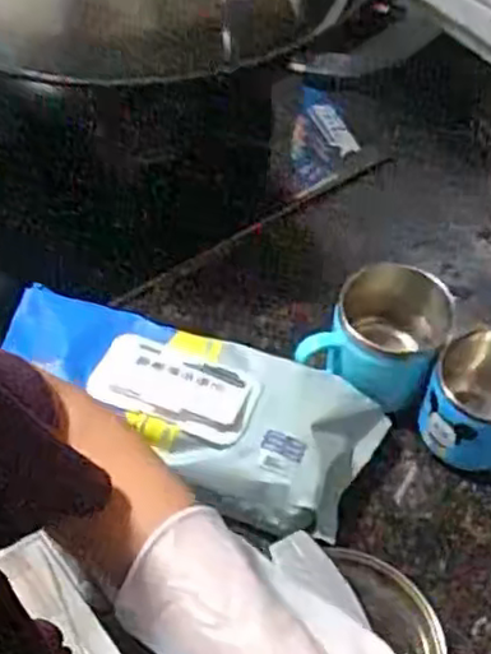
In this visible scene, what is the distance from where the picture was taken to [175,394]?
560mm

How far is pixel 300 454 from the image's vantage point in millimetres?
543

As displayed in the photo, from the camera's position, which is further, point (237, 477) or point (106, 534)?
point (237, 477)

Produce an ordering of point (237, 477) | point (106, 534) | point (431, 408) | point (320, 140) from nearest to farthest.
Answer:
point (106, 534), point (237, 477), point (431, 408), point (320, 140)

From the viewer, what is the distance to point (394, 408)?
2.020ft

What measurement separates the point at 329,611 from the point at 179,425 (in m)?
0.205

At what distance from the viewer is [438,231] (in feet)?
2.554

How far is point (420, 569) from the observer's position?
59.0cm

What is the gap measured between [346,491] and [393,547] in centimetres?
5.3

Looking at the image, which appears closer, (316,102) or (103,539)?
(103,539)

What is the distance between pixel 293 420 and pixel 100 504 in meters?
0.206

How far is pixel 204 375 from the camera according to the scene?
1.905ft

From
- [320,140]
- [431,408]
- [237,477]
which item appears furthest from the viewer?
[320,140]

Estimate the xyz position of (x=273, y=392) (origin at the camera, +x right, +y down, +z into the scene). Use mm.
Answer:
(19, 46, 583)

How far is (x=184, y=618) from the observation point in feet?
1.149

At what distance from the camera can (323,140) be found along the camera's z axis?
0.832 meters

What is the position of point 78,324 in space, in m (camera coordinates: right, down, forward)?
(-0.122, -0.001, 0.610)

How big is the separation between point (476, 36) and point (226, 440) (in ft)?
1.683

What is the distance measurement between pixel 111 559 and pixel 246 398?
0.214 meters

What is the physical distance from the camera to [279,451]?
1.786ft

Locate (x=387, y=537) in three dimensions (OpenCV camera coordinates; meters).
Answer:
(0.102, 0.152, 0.595)

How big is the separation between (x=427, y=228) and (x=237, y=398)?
300mm
